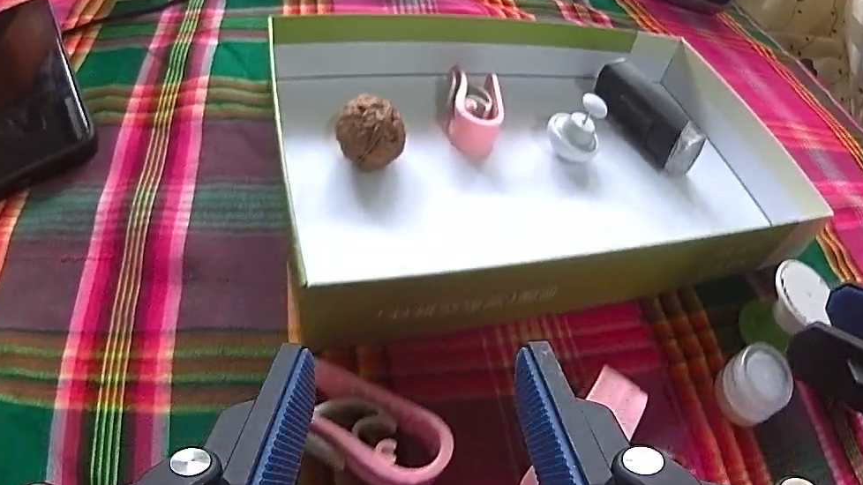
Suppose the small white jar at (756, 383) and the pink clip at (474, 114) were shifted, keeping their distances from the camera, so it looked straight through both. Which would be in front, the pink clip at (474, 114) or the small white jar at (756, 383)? The small white jar.
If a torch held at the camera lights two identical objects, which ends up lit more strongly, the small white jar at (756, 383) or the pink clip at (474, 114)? The small white jar.
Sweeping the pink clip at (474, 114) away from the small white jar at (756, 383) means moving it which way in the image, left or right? Left.
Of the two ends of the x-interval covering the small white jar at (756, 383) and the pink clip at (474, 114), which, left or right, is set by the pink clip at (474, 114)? Left.
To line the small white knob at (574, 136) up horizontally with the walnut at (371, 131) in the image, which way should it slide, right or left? Left.
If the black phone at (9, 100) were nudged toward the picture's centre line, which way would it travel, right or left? Right.
